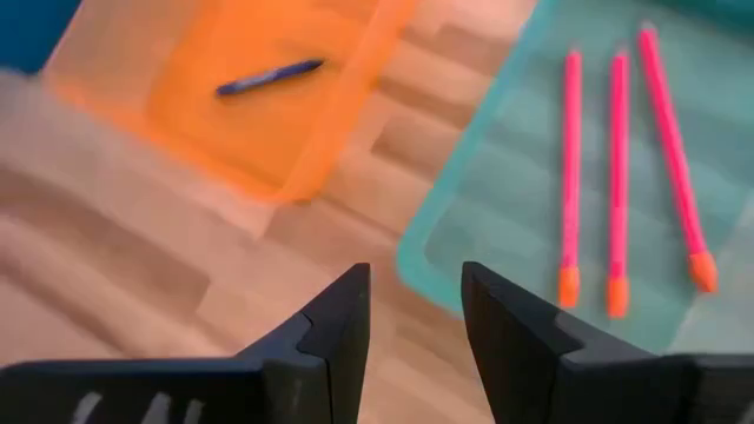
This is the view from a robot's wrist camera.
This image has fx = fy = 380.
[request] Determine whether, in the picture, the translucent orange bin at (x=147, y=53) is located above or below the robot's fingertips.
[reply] The translucent orange bin at (x=147, y=53) appears above the robot's fingertips in the picture.
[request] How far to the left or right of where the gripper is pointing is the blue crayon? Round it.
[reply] 8 centimetres to the left, more or less.
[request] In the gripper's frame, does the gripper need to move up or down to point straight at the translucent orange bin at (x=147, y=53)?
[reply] Move the gripper up.
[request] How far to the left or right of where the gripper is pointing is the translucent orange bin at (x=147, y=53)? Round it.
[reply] 21 centimetres to the left, more or less.
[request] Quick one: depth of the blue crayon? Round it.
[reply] 29 centimetres from the camera.
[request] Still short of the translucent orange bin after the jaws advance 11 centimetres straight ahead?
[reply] Yes.
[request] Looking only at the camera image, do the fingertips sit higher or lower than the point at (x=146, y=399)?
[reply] The fingertips are higher in the camera image.
